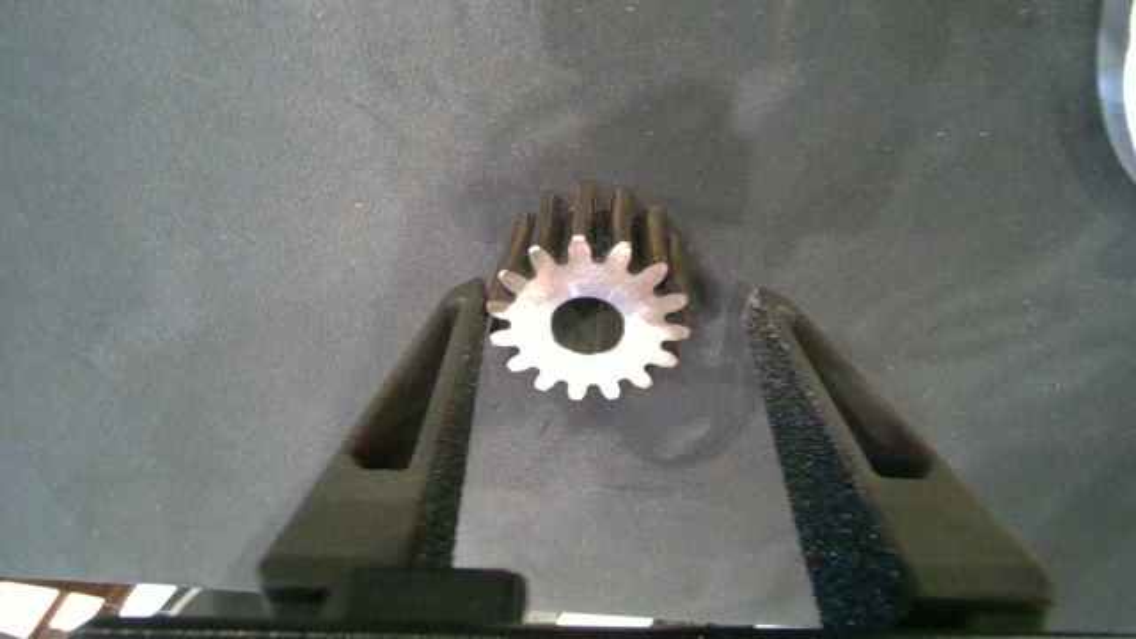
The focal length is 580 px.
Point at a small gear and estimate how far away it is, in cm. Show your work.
Position in the image: (586, 295)
Opposite edges: (488, 297), (686, 287)
Span in pixels = √((686 − 488)² + (297 − 287)²) = 198 px
Physical span ≈ 3.9 cm
Distance from the camera = focal length × physical span ÷ span in pixels = 580 × 3.9 ÷ 198 = 11.4 cm
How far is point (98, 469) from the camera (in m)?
0.201
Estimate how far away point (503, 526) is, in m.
0.204
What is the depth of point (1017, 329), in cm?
14.0
